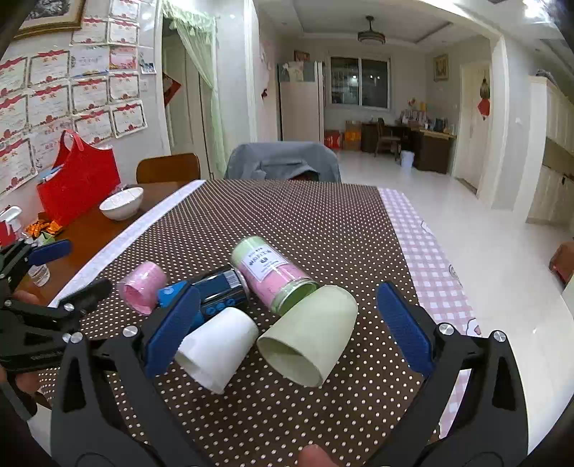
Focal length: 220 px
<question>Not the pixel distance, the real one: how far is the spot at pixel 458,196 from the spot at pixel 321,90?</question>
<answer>2.68 m</answer>
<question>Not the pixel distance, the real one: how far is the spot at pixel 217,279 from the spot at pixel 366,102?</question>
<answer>5.07 m</answer>
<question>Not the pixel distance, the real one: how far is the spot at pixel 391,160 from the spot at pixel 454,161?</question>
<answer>1.25 m</answer>
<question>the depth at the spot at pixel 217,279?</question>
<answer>0.26 m</answer>
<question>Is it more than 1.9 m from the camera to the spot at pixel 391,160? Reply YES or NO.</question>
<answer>YES</answer>
